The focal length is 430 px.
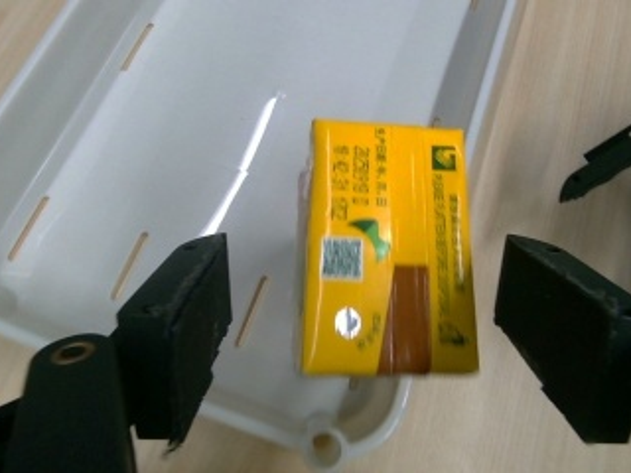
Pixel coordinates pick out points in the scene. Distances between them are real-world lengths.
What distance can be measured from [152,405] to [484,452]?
172 millimetres

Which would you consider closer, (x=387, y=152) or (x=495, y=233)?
(x=387, y=152)

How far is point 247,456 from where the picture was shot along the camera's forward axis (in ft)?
0.614

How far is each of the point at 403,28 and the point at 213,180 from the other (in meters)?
0.143

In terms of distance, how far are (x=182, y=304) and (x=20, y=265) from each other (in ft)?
0.589

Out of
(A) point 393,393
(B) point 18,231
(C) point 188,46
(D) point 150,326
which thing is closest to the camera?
(D) point 150,326

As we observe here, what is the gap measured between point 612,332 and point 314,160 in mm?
69

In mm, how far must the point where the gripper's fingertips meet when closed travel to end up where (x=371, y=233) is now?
16

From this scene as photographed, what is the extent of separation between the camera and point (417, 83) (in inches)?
9.50

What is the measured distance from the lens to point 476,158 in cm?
23.1

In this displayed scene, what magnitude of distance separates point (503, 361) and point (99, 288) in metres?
0.195

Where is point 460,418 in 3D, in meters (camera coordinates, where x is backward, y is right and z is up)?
(-0.194, 0.067, -0.084)

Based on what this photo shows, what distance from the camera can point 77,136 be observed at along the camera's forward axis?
227 millimetres

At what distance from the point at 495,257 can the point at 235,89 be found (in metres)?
0.166

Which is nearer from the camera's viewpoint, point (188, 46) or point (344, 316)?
point (344, 316)

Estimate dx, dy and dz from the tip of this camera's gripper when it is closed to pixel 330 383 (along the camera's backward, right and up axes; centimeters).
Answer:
(-8.2, -0.6, -5.9)

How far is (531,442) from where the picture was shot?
191 millimetres

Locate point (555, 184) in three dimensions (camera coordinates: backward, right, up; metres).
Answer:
(-0.227, 0.130, 0.028)

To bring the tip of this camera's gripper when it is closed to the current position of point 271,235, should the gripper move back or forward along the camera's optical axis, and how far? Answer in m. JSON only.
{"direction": "forward", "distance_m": 0.101}

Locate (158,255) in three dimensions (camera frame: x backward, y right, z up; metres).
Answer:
(-0.210, -0.076, -0.009)

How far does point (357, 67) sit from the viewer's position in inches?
9.58

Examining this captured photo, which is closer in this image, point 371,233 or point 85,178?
point 371,233

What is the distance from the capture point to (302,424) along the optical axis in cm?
18.9

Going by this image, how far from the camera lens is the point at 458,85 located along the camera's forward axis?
232mm

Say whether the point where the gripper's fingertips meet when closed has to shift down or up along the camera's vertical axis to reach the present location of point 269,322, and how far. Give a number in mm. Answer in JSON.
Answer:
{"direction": "down", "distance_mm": 33}

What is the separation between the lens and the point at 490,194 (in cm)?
22.5

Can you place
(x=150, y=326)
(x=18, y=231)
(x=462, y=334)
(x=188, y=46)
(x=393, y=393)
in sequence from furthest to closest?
(x=188, y=46)
(x=18, y=231)
(x=393, y=393)
(x=462, y=334)
(x=150, y=326)
